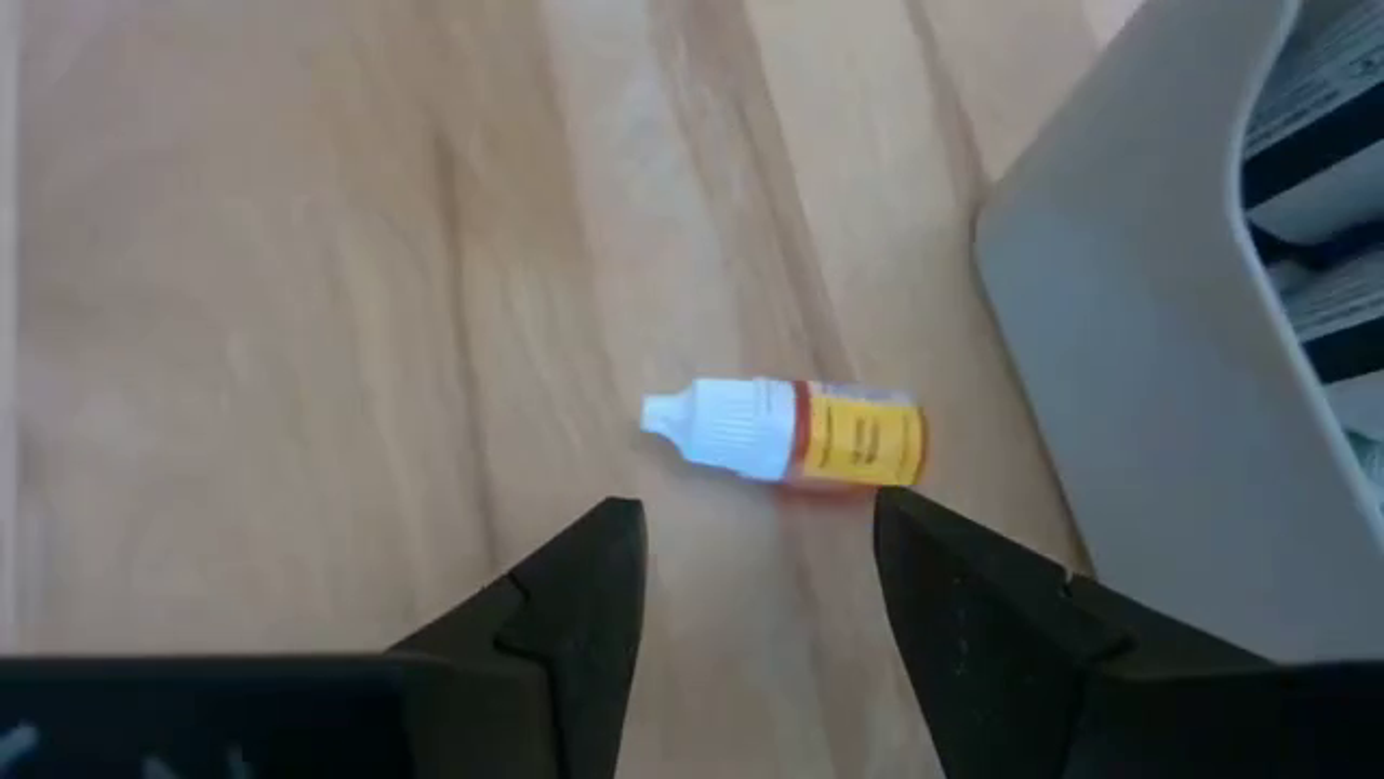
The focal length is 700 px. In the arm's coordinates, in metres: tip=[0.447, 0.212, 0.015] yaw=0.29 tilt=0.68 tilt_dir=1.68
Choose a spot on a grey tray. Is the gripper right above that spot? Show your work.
Grey tray: pixel (1147, 284)
Where the gripper would land: (739, 525)
Error right in the image ~ 0.054 m
Error up in the image ~ 0.032 m
Image right, in the arm's axes = (cos(yaw), sin(yaw)) = (cos(0.29), sin(0.29)) = (0.958, 0.286)
Image up, in the arm's axes = (-sin(yaw), cos(yaw)) = (-0.286, 0.958)
Move = error right * image right + error up * image up = 0.054 * (0.958, 0.286) + 0.032 * (-0.286, 0.958) = (0.043, 0.046) m
New position = tip + move = (0.447, 0.212) + (0.043, 0.046) = (0.490, 0.258) m
Length of the move = sqrt(0.043**2 + 0.046**2) = 0.063 m
Lined up (within 0.02 m)? 0.063 >= 0.02, so no
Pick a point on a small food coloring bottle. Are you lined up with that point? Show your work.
Small food coloring bottle: pixel (790, 436)
Where the gripper would land: (739, 525)
Error right in the image ~ 0.006 m
Error up in the image ~ 0.013 m
Image right, in the arm's axes = (cos(yaw), sin(yaw)) = (cos(0.29), sin(0.29)) = (0.958, 0.286)
Image up, in the arm's axes = (-sin(yaw), cos(yaw)) = (-0.286, 0.958)
Move = error right * image right + error up * image up = 0.006 * (0.958, 0.286) + 0.013 * (-0.286, 0.958) = (0.002, 0.014) m
New position = tip + move = (0.447, 0.212) + (0.002, 0.014) = (0.449, 0.226) m
Length of the move = sqrt(0.002**2 + 0.014**2) = 0.014 m
Lined up (within 0.02 m)? 0.014 < 0.02, so yes
